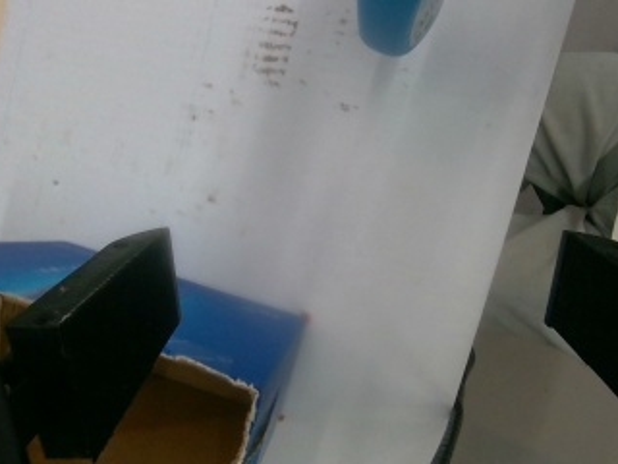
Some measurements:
Input: What's the distance to the spot at (252, 151) from the camera position?
[A] 69 centimetres
[B] 38 centimetres
Output: [B] 38 centimetres
Input: Estimate how far the spot at (375, 60) lies from the spot at (568, 62) in the physical scene.
[A] 40 centimetres
[B] 82 centimetres
[C] 57 centimetres
[D] 28 centimetres
Output: [D] 28 centimetres
Input: From this vantage point, how far off is the spot at (568, 62)?
[A] 48 centimetres
[B] 103 centimetres
Output: [A] 48 centimetres
Input: Which lies at a shorter distance from the camera: the spot at (375, 60) or the spot at (613, 91)?
[A] the spot at (613, 91)
[B] the spot at (375, 60)
Output: [B] the spot at (375, 60)
